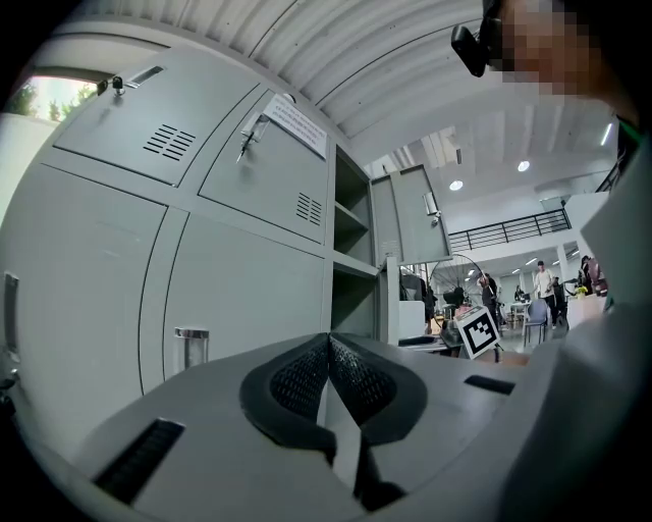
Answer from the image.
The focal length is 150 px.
For this photo, is the spot at column 375, row 267 or the spot at column 232, row 259 closer to the camera?
Answer: the spot at column 232, row 259
Which is at less depth: the spot at column 296, row 120 or the spot at column 189, row 267?
Answer: the spot at column 189, row 267
If you stretched a string from the spot at column 381, row 136 straight to the spot at column 324, row 226, how long would it be?
Answer: ~1407 mm
Is the spot at column 381, row 136 or is the spot at column 196, row 300 the farther one from the camera?
Answer: the spot at column 381, row 136
Along the viewing direction, how far away is the spot at column 324, row 226?
Answer: ~361 mm
